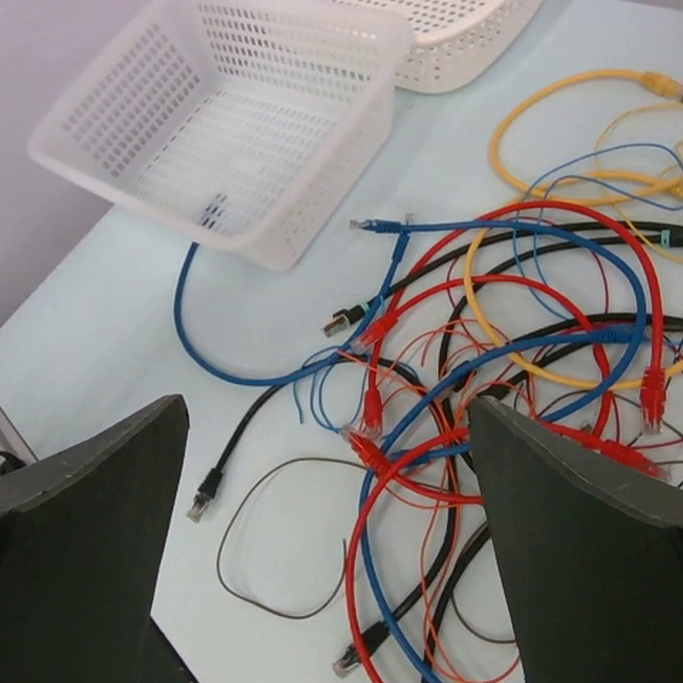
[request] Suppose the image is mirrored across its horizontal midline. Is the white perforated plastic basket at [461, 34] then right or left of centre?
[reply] right
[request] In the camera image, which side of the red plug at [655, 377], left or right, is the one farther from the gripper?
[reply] right
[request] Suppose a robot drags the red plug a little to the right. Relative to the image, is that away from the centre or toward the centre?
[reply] away from the centre
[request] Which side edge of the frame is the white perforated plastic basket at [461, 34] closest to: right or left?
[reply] right
